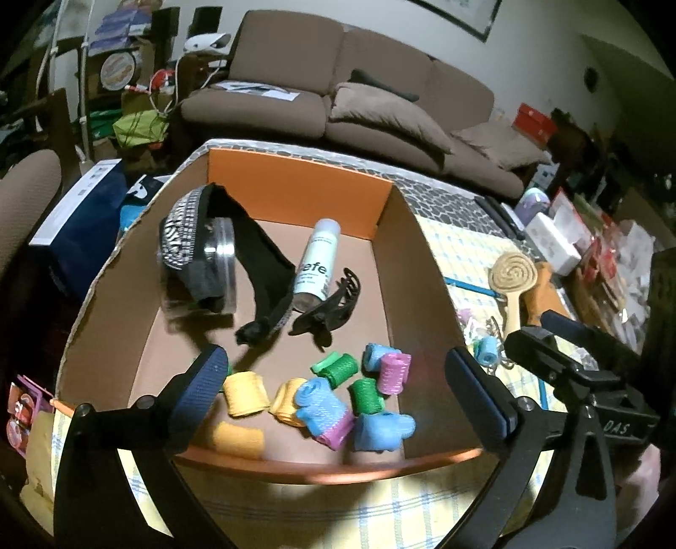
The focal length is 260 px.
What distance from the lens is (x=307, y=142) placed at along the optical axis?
0.958 metres

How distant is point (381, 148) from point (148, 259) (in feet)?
3.242

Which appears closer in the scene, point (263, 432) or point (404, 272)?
point (263, 432)

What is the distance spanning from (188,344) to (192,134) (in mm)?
1051

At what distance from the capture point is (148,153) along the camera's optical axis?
0.898 metres

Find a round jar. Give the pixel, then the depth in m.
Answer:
[220, 262], 0.172 m

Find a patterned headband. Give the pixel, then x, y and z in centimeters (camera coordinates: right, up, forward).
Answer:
(182,237), at (-9.2, 2.1, 13.6)

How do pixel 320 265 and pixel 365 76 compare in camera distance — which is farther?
pixel 365 76

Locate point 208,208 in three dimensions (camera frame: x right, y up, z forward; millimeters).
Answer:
(-102, 51, 187)

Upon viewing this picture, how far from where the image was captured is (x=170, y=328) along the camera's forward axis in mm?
197

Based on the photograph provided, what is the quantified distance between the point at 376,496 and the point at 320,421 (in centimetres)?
8.8

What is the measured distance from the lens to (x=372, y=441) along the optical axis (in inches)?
6.14

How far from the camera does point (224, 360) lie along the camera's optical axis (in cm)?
10.4

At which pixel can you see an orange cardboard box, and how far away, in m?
(406,262), 0.263 m

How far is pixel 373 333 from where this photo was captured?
0.851ft

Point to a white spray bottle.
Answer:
[319, 258]

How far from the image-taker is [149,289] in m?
0.183

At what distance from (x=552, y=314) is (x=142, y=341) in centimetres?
35.7

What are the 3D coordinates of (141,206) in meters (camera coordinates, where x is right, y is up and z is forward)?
(-0.606, 0.207, 0.630)

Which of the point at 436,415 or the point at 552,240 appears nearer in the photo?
the point at 436,415

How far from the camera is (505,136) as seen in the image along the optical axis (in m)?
1.267
